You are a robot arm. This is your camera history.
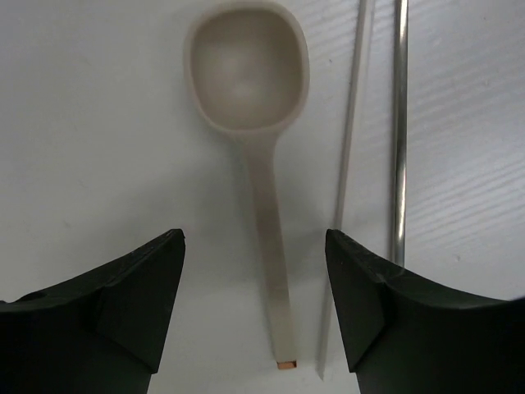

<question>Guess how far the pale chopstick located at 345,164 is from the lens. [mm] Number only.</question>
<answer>145</answer>
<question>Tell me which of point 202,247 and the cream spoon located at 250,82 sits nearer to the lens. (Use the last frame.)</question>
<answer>cream spoon located at 250,82</answer>
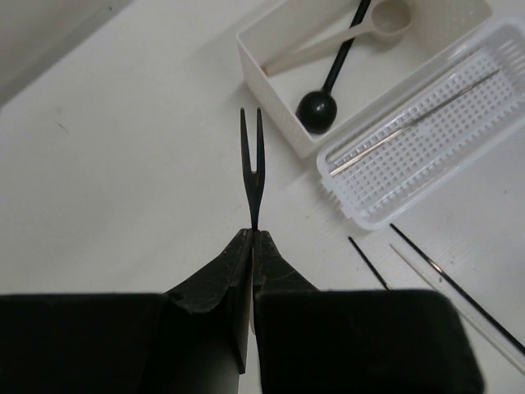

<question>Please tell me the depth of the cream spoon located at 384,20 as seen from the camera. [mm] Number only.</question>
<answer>359</answer>
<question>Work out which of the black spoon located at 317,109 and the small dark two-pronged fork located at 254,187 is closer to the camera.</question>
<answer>small dark two-pronged fork</answer>
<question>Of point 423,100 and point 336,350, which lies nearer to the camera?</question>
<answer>point 336,350</answer>
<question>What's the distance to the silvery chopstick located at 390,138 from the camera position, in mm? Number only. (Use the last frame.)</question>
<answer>373</answer>
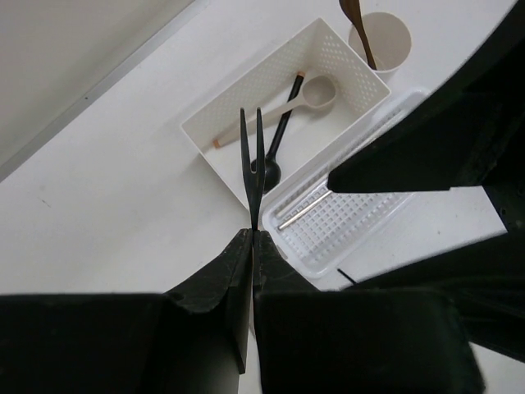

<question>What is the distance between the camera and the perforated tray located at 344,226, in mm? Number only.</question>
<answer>420</answer>
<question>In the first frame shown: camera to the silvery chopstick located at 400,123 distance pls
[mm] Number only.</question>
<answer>138</answer>
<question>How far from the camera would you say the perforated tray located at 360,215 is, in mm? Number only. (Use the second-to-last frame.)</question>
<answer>371</answer>
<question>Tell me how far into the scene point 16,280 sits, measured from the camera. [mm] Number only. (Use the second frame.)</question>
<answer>378</answer>
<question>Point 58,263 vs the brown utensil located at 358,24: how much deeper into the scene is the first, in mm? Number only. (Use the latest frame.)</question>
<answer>59</answer>
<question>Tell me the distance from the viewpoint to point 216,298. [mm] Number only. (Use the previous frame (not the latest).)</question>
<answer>72</answer>
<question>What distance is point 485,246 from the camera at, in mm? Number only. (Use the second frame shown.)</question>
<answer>375</answer>
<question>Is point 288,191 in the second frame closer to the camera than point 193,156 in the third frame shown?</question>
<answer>Yes.</answer>
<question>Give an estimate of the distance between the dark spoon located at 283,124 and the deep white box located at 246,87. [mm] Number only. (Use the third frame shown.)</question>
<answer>79</answer>
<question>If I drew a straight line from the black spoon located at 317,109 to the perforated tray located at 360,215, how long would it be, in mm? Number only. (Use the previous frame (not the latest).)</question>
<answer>130</answer>
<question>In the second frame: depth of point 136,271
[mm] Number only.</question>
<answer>378</answer>
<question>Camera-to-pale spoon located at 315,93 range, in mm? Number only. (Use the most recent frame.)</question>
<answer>423</answer>
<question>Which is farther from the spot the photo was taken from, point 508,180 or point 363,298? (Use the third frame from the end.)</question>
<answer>point 508,180</answer>
